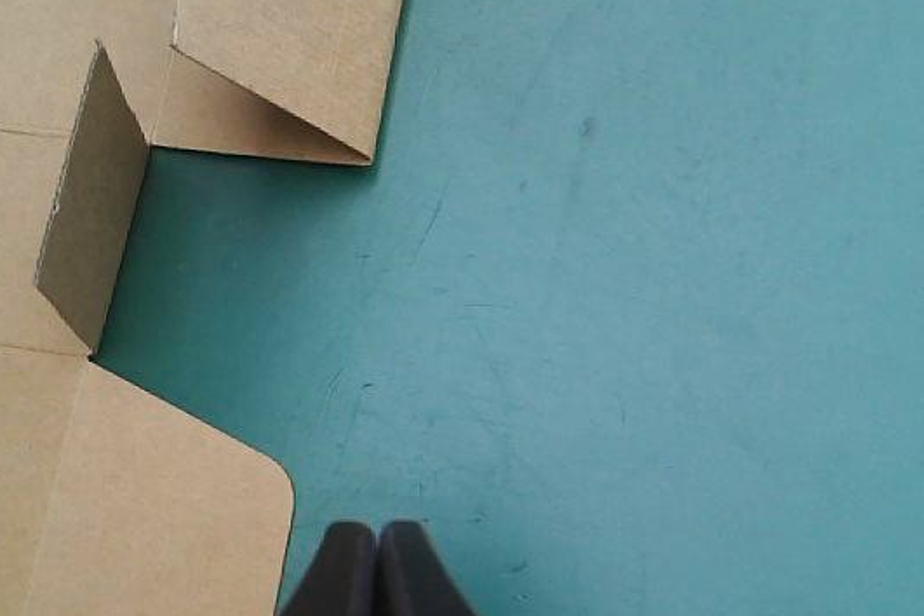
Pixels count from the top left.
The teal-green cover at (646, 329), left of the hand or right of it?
Right.

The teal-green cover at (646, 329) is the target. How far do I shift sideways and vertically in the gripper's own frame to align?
Right: 11.1 centimeters / down: 3.9 centimeters.

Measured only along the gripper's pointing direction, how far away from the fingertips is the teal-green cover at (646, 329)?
~22.5 centimeters.

